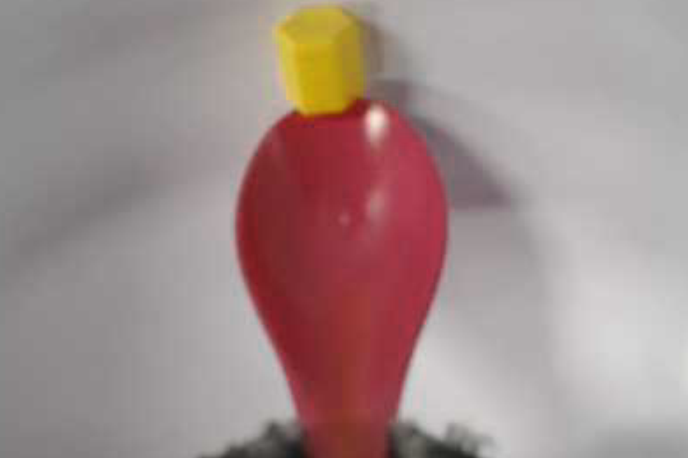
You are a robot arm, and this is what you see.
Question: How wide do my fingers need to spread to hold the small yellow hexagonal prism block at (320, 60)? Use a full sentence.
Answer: Side to side, the width of the small yellow hexagonal prism block at (320, 60) is about 1.5 centimeters.

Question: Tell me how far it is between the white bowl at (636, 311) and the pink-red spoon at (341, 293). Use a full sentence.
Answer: The white bowl at (636, 311) and the pink-red spoon at (341, 293) sit about 6.3 centimeters from each other.

